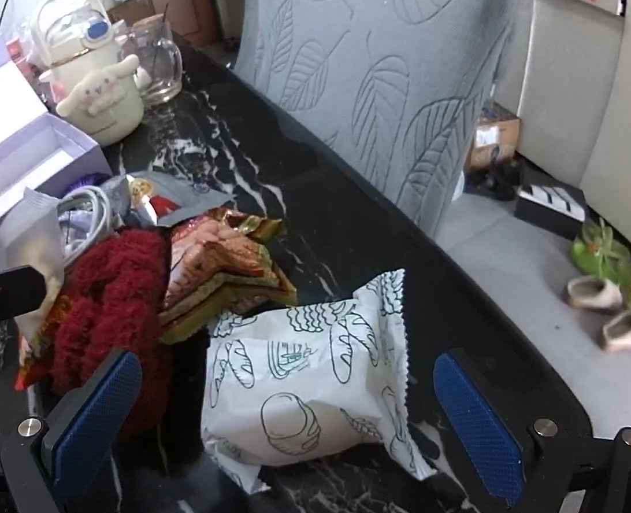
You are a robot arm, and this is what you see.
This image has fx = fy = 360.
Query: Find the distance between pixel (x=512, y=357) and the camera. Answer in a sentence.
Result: The camera sees pixel (x=512, y=357) at a depth of 160 mm.
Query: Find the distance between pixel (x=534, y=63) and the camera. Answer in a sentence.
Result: The camera sees pixel (x=534, y=63) at a depth of 1060 mm.
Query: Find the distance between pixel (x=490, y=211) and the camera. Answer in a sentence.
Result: The camera sees pixel (x=490, y=211) at a depth of 1280 mm.
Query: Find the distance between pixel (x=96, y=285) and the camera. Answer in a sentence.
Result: The camera sees pixel (x=96, y=285) at a depth of 136 mm.
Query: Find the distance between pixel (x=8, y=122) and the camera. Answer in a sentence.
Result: The camera sees pixel (x=8, y=122) at a depth of 307 mm.
